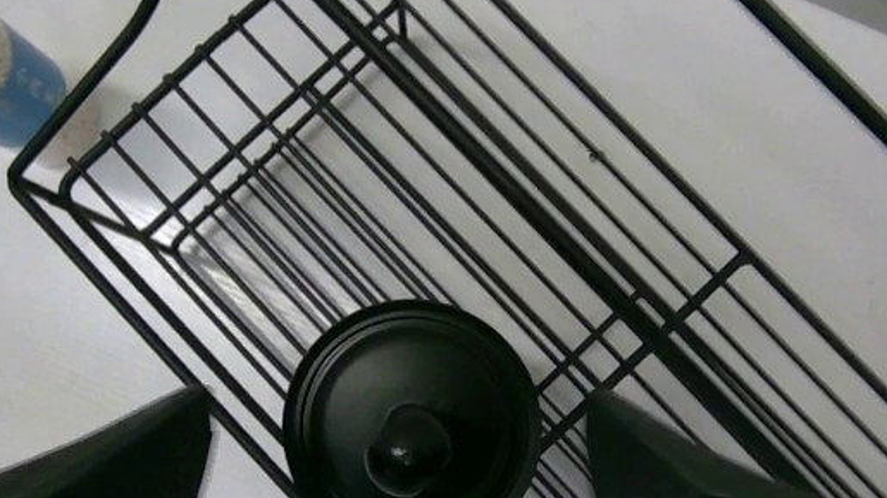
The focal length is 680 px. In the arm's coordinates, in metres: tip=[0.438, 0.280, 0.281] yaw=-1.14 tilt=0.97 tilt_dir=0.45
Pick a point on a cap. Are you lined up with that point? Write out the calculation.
Cap: pixel (410, 429)
Spot straight below the gripper: (395, 402)
Error right in the image ≈ 0.005 m
Error up in the image ≈ -0.004 m
Image right, in the arm's axes = (cos(yaw), sin(yaw)) = (cos(-1.14), sin(-1.14)) = (0.418, -0.909)
Image up, in the arm's axes = (-sin(yaw), cos(yaw)) = (0.909, 0.418)
Move = error right * image right + error up * image up = 0.005 * (0.418, -0.909) + (-0.004) * (0.909, 0.418) = (-0.002, -0.006) m
New position = tip + move = (0.438, 0.280) + (-0.002, -0.006) = (0.436, 0.274) m
Length of the move = sqrt((-0.002)^2 + (-0.006)^2) = 0.006 m
Lined up (within 0.02 m)? 0.006 < 0.02, so yes
